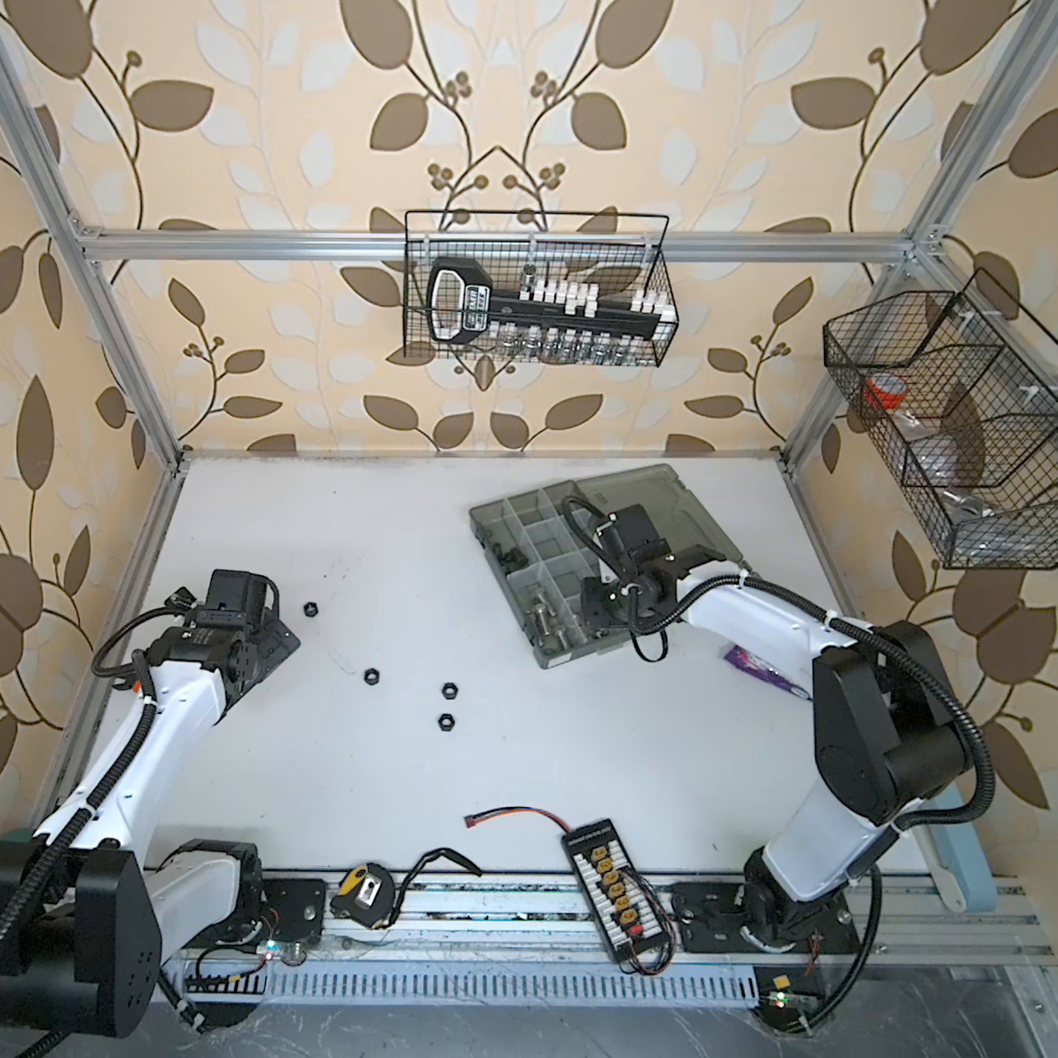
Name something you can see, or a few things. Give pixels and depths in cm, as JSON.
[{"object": "black charger board", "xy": [624, 906], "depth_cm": 74.7}, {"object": "yellow black tape measure", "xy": [366, 885], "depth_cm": 74.8}, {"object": "red black cable", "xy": [478, 816], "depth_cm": 82.9}]
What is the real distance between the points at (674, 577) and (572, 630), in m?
0.331
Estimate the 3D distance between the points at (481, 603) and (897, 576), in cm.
63.7
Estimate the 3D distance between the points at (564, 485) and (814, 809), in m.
0.647
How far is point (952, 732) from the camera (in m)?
0.488
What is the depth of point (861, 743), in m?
0.470
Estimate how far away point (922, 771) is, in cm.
47.4
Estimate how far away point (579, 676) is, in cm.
95.7
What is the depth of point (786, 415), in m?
1.187
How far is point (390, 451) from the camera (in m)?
1.256
